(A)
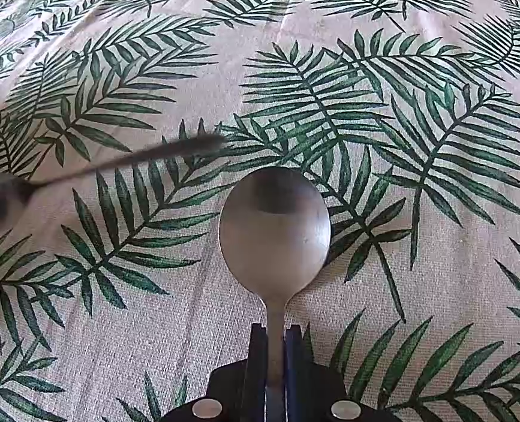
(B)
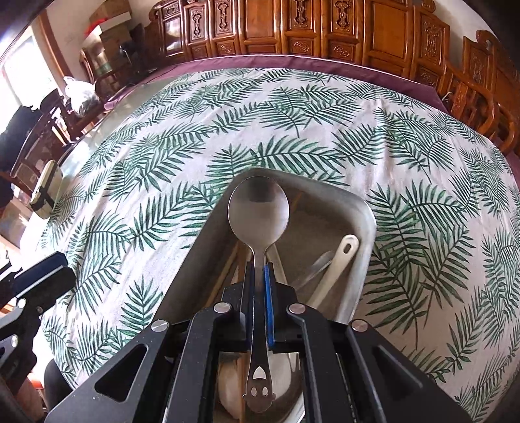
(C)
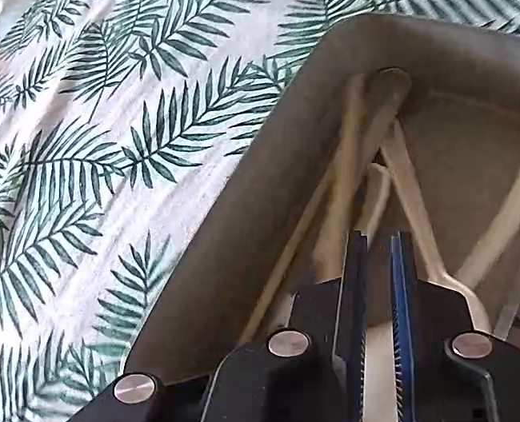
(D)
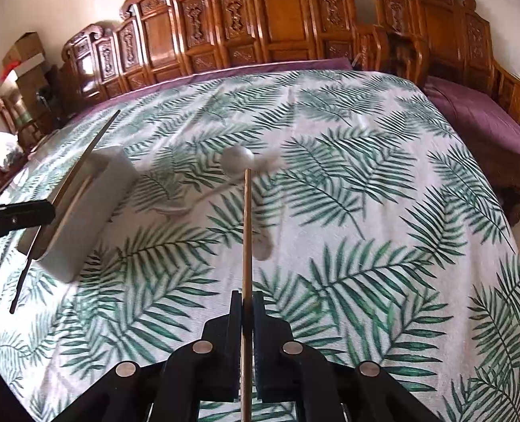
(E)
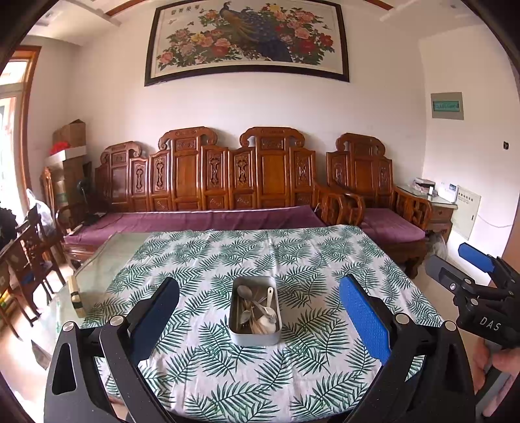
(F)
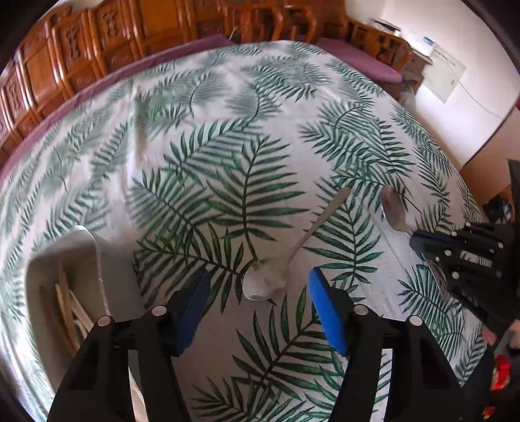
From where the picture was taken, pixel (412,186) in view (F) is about 20 cm away.
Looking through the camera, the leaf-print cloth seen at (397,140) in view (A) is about 18 cm away.
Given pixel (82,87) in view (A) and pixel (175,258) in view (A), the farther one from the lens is pixel (82,87) in view (A).
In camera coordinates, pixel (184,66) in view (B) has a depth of 97 cm.
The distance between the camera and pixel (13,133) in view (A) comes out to 22 cm.
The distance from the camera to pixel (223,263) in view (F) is 16 cm.
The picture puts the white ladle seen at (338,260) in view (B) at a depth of 16 cm.
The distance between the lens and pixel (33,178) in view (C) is 36 cm.
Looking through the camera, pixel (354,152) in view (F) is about 22 cm away.
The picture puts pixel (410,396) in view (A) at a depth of 11 cm.
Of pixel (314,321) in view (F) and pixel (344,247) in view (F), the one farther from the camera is pixel (344,247) in view (F).
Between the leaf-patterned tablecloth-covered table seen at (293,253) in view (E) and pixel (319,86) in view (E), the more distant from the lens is pixel (319,86) in view (E).
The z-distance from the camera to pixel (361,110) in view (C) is 24 cm.
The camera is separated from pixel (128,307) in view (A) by 14 cm.
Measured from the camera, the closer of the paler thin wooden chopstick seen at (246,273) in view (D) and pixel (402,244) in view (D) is the paler thin wooden chopstick seen at (246,273) in view (D).
